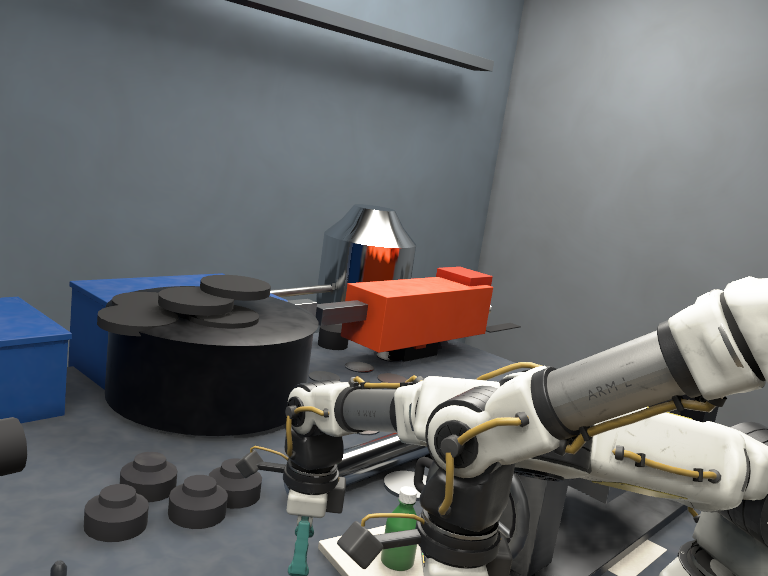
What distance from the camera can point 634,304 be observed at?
136.08 inches

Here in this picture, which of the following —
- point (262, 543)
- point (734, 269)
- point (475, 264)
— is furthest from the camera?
point (475, 264)

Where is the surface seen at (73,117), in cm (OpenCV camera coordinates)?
(-99.6, -54.7, 224.9)

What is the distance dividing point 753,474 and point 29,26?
7.300 ft

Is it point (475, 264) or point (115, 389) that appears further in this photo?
point (475, 264)

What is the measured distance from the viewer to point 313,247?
10.263 feet

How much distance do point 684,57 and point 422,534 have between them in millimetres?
3243

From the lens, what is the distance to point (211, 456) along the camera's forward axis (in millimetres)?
1450

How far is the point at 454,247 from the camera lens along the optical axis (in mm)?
3879

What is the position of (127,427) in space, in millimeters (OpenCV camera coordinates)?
(-558, 303, 1524)

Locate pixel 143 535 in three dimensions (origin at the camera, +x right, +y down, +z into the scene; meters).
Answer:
(-0.396, 0.407, 1.154)

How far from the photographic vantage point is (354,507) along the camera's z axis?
1334mm

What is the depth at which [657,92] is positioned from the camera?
332.0 cm

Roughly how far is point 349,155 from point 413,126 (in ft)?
1.425

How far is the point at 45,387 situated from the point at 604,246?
278.7 cm

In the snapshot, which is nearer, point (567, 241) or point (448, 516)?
point (448, 516)

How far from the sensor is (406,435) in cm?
69.7

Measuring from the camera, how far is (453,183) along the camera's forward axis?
373.2 cm

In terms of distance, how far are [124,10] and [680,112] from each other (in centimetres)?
242.5

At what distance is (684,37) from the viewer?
322.1cm

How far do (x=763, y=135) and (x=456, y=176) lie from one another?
4.726 ft

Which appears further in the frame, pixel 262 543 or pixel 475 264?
pixel 475 264

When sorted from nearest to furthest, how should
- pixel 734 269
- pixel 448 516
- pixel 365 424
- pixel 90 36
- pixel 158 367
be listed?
pixel 448 516, pixel 365 424, pixel 158 367, pixel 90 36, pixel 734 269
